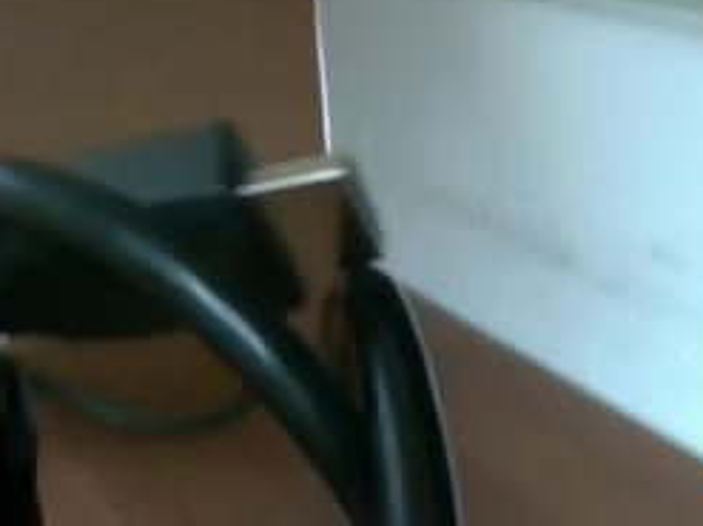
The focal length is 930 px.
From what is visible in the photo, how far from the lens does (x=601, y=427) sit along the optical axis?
827mm

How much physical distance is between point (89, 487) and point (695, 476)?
51.1cm

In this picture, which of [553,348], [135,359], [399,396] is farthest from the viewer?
[135,359]

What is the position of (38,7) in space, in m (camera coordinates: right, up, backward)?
(-0.287, 0.237, -0.903)

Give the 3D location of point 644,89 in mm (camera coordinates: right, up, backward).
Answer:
(237, 140, -728)

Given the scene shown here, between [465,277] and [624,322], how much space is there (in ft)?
0.719

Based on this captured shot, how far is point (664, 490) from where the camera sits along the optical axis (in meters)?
0.745

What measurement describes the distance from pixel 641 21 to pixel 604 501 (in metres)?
0.389

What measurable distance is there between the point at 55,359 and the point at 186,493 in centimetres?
27.3

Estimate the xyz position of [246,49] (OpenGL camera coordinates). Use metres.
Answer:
(-0.111, 0.233, -1.038)

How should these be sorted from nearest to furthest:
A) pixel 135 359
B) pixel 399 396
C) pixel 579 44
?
pixel 399 396, pixel 579 44, pixel 135 359

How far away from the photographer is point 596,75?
76.7 cm

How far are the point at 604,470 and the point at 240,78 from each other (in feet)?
1.898

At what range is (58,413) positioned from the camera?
896 mm

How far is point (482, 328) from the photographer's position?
3.252ft

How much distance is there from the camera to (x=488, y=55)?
872 millimetres

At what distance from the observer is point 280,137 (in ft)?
3.612

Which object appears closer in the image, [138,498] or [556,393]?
[138,498]

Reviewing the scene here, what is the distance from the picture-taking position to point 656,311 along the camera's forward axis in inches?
30.77

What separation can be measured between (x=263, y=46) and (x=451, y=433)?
1.594 ft

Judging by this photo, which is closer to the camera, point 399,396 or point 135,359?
point 399,396

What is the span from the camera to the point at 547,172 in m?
0.844
